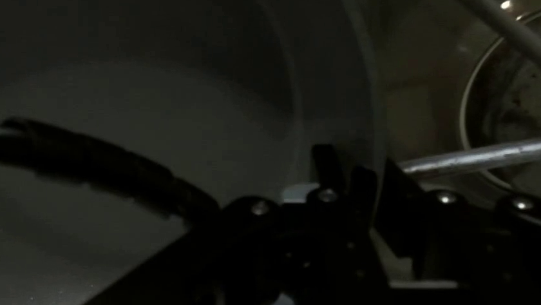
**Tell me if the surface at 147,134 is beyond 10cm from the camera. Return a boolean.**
True

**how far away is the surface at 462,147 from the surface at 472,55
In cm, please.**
The distance is about 4.2cm.

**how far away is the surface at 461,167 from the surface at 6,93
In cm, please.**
I'd say 17.4cm.

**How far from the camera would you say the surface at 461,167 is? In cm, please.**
Around 17.2cm.

